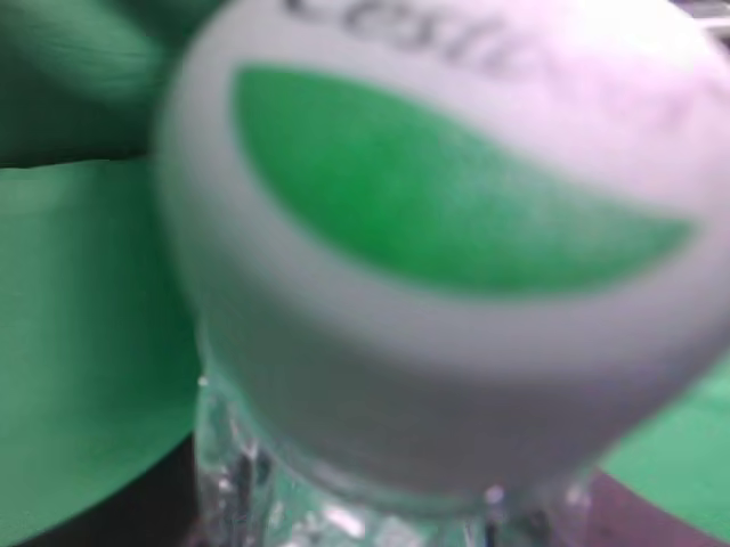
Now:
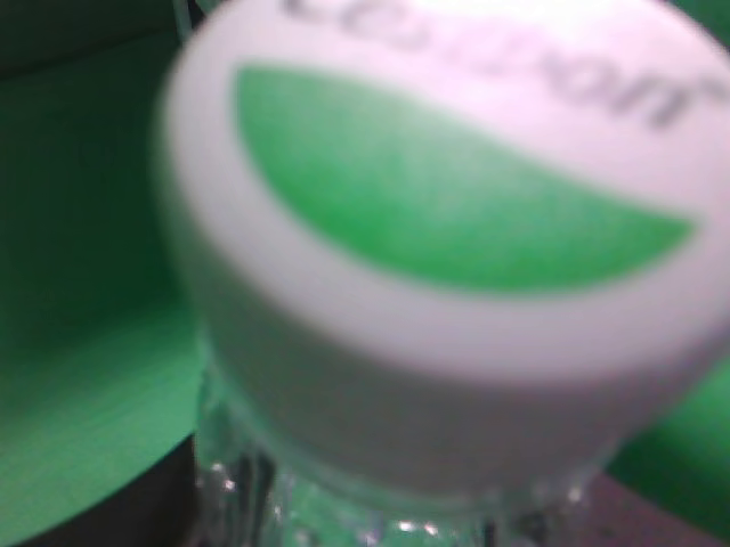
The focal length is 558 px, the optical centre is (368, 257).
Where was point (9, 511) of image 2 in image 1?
out of view
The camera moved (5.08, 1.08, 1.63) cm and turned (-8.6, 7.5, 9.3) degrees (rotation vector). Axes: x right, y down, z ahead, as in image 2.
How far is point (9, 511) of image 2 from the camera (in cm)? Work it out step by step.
Match in image 1: out of view, so can't triangulate
Estimated depth ≈ 33.0 cm
